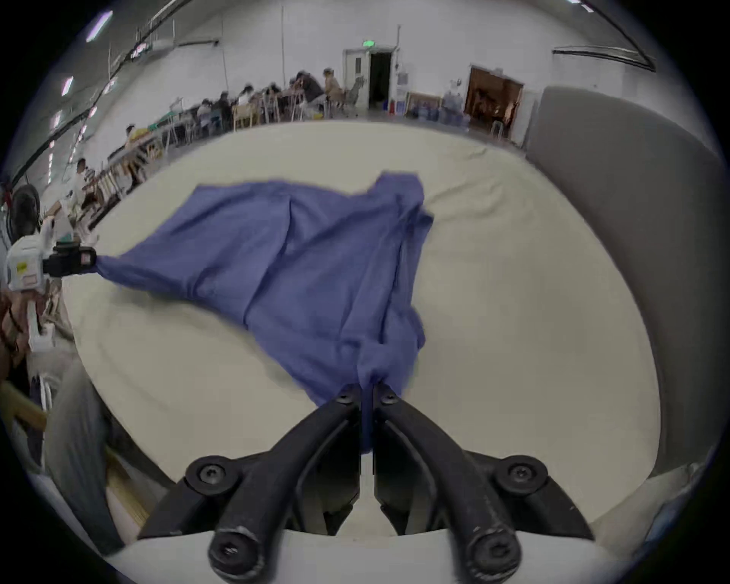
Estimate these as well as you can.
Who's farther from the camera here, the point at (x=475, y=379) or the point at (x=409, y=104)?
the point at (x=409, y=104)

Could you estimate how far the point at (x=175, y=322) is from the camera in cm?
roughly 20.0 centimetres

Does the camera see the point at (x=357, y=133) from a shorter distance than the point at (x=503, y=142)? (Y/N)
Y

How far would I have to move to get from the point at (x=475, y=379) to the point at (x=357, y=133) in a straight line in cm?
roughly 96.5 centimetres

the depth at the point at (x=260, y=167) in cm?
roughly 50.0 centimetres

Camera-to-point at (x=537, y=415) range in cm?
roughly 15.2 centimetres

